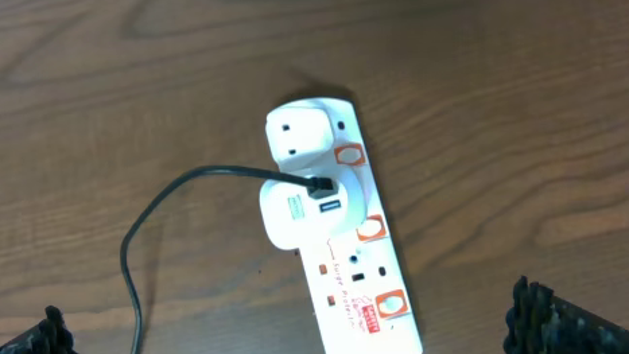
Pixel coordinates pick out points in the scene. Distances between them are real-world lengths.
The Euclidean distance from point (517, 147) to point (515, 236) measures 2.6 inches.
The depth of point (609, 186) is 13.2 inches.
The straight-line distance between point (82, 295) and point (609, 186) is 16.4 inches.
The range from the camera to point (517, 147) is 13.5 inches.
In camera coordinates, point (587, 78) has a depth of 13.7 inches.
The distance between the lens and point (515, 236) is 13.1 inches.
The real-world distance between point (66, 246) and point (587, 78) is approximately 17.3 inches.
